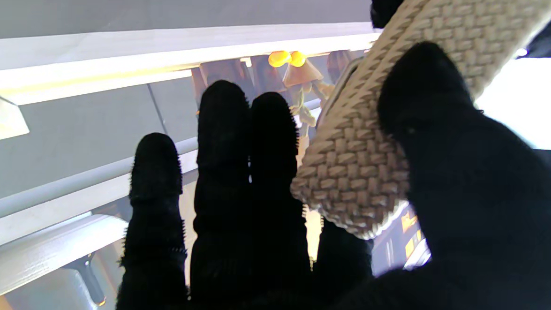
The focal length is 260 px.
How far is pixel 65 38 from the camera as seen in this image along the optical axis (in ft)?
0.94

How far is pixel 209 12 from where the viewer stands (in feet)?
1.31

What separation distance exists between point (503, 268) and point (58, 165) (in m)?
0.37

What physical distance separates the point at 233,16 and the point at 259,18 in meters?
0.05

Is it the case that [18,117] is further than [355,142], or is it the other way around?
[18,117]

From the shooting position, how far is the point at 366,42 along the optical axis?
2.223ft

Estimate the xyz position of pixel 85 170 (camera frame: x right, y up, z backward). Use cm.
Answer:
(-22.4, -1.9, -29.2)

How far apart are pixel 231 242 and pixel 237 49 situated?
0.40m

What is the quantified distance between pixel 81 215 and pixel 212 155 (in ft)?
0.96

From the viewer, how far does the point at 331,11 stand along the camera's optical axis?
58.5 cm

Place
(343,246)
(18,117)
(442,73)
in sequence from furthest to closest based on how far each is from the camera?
(18,117), (343,246), (442,73)

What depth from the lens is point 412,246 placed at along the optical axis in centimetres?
87.2

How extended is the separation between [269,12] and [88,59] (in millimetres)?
311

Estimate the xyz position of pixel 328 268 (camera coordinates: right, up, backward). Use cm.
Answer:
(2.0, -4.4, -9.9)

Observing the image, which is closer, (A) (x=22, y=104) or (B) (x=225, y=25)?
(A) (x=22, y=104)

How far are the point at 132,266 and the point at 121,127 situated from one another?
275mm

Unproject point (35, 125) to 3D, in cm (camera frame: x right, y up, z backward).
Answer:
(-26.1, 3.2, -26.7)

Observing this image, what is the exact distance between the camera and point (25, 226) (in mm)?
257

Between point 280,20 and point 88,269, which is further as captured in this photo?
point 280,20

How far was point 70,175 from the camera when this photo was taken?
0.28 metres

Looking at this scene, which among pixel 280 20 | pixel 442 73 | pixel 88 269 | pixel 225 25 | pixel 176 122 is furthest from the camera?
pixel 280 20

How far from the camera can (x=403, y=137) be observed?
0.07m

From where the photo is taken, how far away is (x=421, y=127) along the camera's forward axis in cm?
6.4
